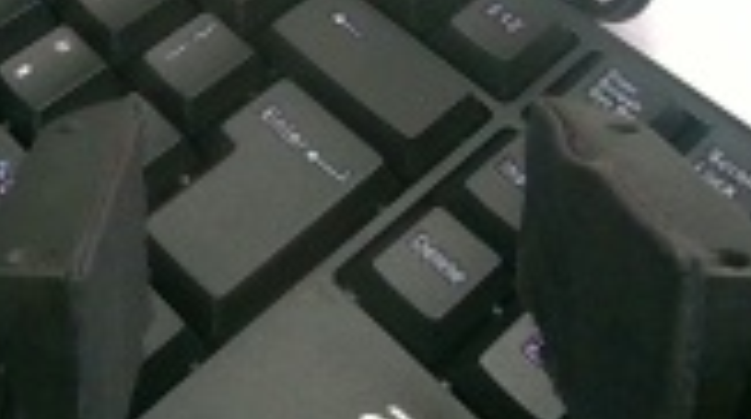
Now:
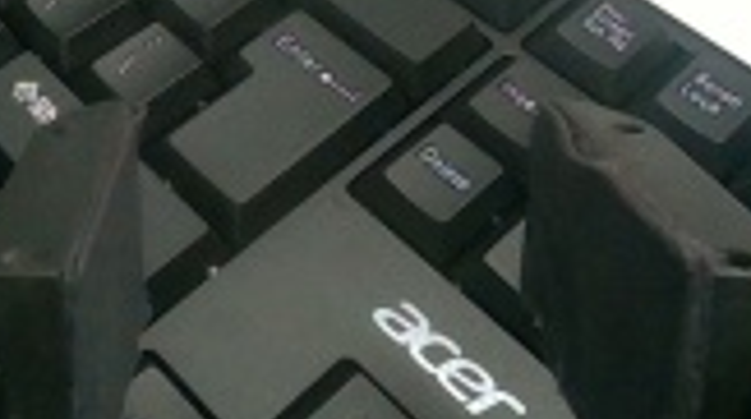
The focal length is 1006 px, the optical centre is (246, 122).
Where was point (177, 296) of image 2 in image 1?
[153, 398]
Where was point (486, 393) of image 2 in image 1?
out of view
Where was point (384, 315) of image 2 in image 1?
out of view
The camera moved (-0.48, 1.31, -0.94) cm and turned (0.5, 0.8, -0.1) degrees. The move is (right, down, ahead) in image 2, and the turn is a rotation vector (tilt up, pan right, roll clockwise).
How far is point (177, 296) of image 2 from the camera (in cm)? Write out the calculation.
Same point in image 1: (153, 398)
Lens distortion: small
Corrected for the turn = (153, 398) rotated by (-0.5, -0.8, 0.1) degrees = (138, 408)
Shift in y = 408 - 296 = 112 px
Pixels from centre = 408 - 122 = 286 px
Depth = (focal length · move down - pixels from centre · move ahead) / shift = (1006 · 1.31 - 286 · (-0.94)) / 112 = (1317.86 - (-268.84)) / 112 = 1586.7 / 112 = 14.2 cm
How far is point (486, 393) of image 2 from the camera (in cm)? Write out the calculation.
Same point in image 1: out of view, so can't triangulate
Estimated depth ≈ 13.1 cm
